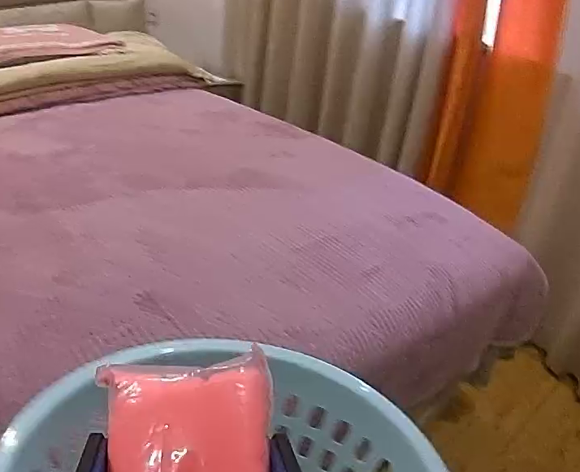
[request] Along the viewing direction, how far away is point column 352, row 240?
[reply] Looking through the camera, point column 352, row 240 is about 896 mm away.
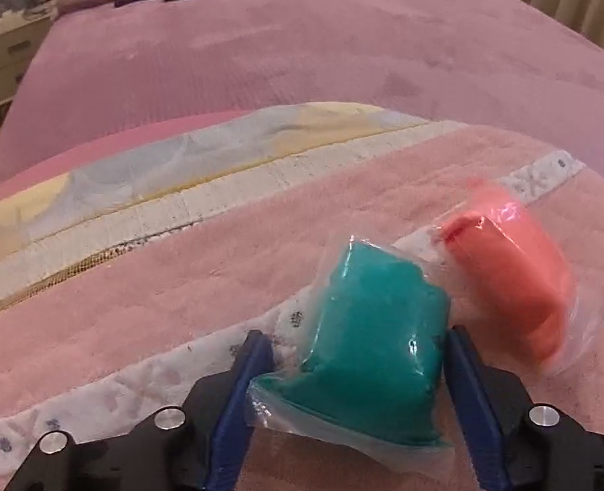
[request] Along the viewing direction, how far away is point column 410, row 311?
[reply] Looking through the camera, point column 410, row 311 is about 109 mm away.
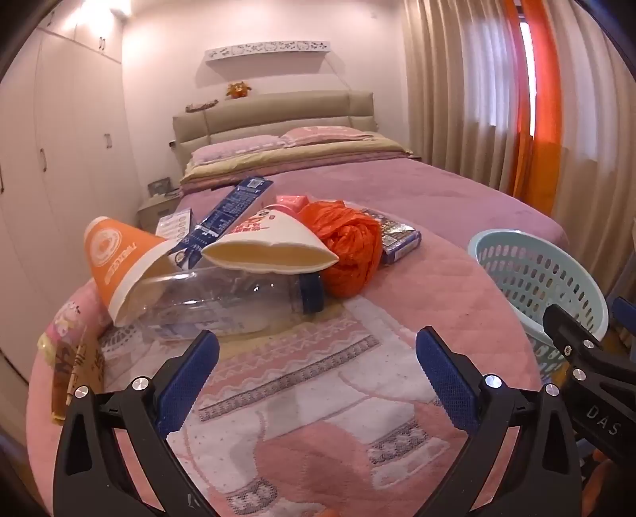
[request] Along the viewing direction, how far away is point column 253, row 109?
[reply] Looking through the camera, point column 253, row 109 is about 1754 mm away.
